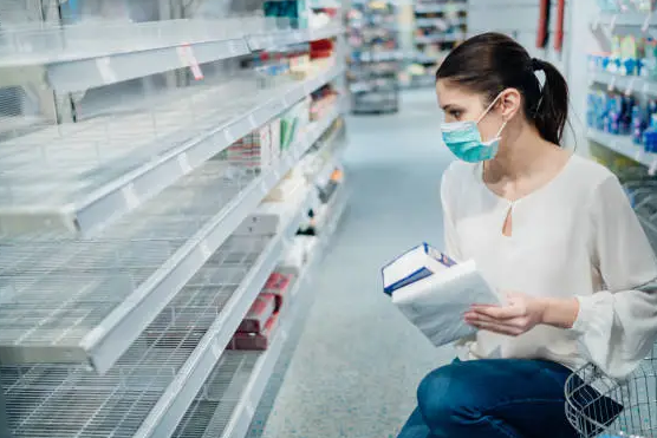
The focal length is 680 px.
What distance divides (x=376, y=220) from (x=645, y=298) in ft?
13.1

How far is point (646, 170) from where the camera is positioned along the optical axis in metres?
4.70

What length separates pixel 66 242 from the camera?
222cm

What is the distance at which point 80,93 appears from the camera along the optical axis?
249cm

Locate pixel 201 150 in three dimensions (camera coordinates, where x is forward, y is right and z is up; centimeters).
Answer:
(212, -40, 21)

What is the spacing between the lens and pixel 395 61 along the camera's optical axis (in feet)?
46.2

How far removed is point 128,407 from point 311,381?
1.22 meters

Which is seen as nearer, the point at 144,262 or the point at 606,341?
the point at 606,341

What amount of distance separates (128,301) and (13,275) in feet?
1.61

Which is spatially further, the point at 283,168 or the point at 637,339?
the point at 283,168

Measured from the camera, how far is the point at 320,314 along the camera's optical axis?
12.4 ft

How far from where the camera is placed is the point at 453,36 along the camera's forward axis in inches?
656

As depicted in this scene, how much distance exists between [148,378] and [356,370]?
124 cm

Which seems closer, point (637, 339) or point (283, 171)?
point (637, 339)

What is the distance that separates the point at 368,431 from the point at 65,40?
1.77 metres

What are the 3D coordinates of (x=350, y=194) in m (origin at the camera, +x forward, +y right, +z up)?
(6.35, 0.20, 0.23)

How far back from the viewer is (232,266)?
9.74 ft

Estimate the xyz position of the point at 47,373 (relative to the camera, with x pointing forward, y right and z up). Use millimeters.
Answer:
(2003, -824, -454)

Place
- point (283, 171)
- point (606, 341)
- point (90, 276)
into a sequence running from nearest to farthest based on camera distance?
point (606, 341), point (90, 276), point (283, 171)

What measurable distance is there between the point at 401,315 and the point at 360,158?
4.69m

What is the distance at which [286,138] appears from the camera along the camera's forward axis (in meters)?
3.65

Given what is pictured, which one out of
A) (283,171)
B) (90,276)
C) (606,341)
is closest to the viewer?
(606,341)

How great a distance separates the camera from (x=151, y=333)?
2.41 metres
